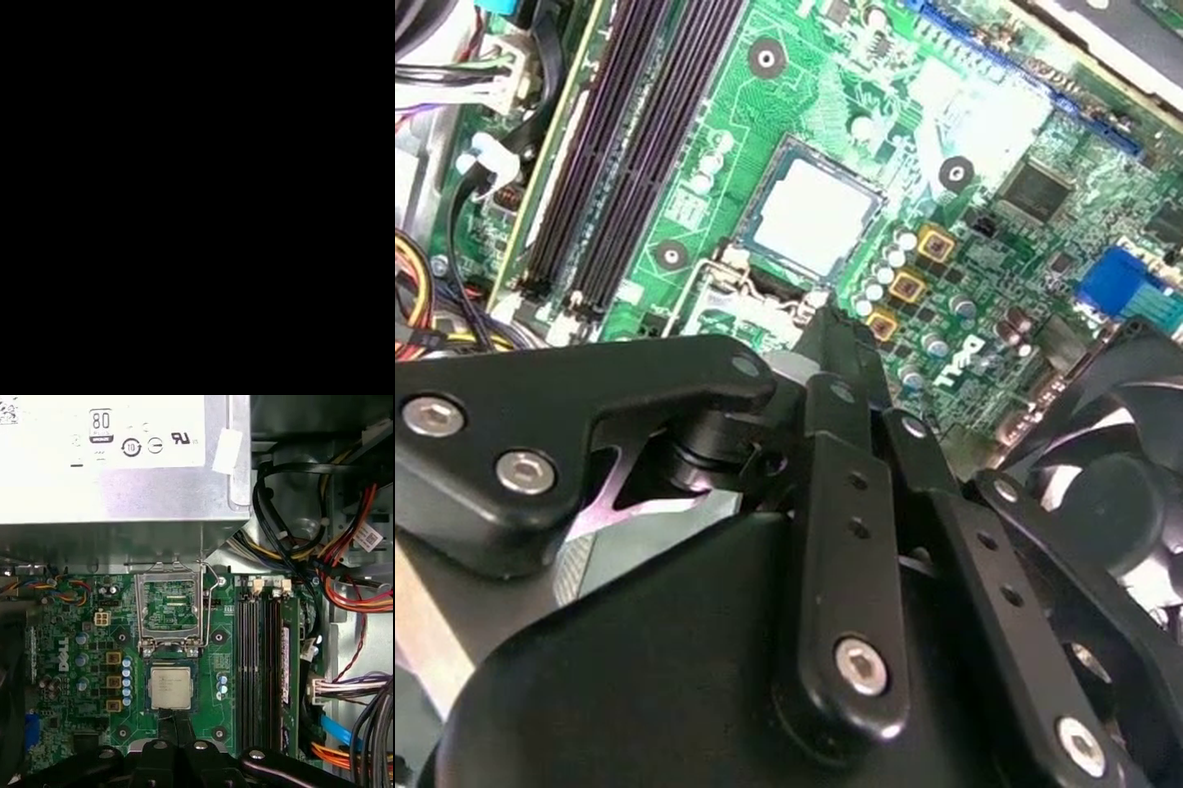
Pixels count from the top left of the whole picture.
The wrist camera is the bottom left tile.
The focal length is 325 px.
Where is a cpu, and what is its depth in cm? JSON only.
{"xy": [171, 688], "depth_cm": 24.8}
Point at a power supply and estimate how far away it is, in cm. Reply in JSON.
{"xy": [58, 461], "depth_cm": 11.2}
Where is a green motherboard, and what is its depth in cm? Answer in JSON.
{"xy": [83, 723], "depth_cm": 25.6}
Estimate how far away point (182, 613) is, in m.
0.254
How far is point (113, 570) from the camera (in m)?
0.262
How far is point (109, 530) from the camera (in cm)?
12.8
